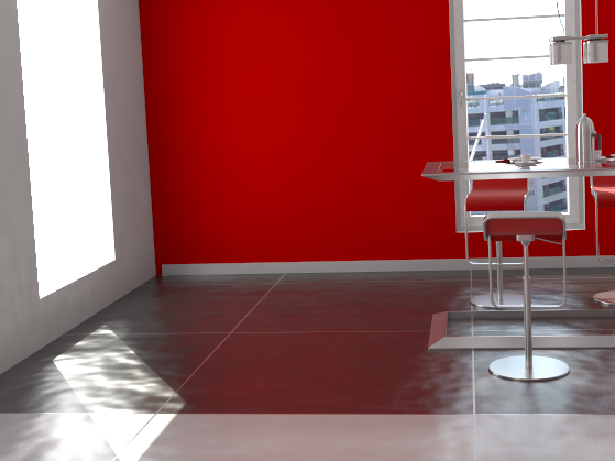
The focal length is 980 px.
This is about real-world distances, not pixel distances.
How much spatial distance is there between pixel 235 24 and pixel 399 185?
184cm

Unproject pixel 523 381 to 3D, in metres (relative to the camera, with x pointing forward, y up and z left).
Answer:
(4.90, -0.75, -1.08)

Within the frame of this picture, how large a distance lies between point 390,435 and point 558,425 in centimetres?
74

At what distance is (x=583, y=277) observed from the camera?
286 inches

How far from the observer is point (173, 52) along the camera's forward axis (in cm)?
789

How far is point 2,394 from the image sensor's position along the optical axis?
5146 millimetres

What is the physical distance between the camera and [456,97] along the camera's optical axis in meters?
7.71

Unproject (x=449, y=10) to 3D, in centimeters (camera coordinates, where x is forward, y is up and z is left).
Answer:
(761, 174, -112)

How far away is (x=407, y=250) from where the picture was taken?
783 centimetres

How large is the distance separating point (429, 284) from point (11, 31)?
3467 mm

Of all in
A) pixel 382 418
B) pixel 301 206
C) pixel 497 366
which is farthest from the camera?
pixel 301 206

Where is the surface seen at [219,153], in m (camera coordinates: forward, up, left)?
(7.96, 0.63, 0.72)

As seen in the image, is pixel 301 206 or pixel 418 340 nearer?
pixel 418 340

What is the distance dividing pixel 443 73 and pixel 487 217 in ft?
9.93

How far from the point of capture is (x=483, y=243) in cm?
773

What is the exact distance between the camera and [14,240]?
18.7 ft

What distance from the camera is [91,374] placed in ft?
17.8

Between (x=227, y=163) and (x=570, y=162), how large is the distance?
3165 mm

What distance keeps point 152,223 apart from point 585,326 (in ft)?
12.4

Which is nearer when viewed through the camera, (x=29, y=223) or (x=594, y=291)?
(x=29, y=223)

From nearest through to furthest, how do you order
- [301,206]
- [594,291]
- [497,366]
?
[497,366], [594,291], [301,206]

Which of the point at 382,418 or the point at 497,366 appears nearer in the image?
the point at 382,418

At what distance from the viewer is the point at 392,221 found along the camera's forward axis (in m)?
7.82
